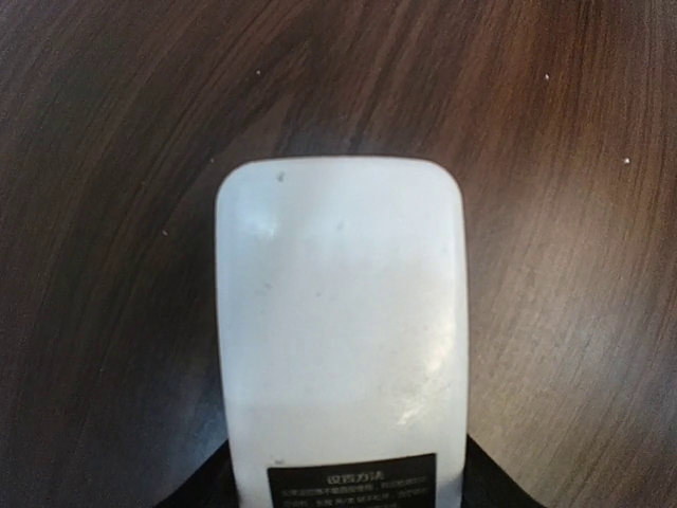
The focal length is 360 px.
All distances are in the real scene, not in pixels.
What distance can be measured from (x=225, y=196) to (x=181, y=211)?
0.037m

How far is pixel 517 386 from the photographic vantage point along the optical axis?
0.095m

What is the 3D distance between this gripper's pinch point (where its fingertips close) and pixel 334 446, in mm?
30

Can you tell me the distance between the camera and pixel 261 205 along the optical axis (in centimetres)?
7.2

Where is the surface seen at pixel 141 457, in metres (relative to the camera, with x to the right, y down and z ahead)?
(-0.071, 0.066, 0.096)

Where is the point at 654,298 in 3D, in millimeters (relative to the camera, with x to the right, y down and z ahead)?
(111, 12, 95)

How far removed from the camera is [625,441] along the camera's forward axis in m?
0.092

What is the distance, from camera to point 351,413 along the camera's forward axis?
0.224 feet

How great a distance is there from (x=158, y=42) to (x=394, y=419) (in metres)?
0.147

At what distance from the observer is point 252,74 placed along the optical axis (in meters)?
0.103

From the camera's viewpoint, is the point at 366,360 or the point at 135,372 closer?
the point at 366,360

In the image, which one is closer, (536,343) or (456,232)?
(456,232)

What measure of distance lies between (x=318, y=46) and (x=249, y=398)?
0.107m

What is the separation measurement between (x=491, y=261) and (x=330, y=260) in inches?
2.05

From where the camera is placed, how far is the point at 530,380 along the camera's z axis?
95 mm

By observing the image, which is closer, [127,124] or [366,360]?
[366,360]

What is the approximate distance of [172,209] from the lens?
0.330 feet

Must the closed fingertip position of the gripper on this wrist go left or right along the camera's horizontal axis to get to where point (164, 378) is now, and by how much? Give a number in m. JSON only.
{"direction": "left", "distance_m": 0.058}

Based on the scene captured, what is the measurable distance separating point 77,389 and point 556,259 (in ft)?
0.552

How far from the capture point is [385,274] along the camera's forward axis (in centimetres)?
7.2

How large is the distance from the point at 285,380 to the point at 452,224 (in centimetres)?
4.8

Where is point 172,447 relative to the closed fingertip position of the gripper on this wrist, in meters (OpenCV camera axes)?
(-0.058, 0.006, 0.003)

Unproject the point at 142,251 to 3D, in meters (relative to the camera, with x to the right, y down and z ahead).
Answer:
(-0.065, -0.004, 0.100)

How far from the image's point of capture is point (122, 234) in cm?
10.0

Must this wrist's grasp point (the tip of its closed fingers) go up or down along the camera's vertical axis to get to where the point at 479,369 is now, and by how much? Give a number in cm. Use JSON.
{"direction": "up", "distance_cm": 2.2}
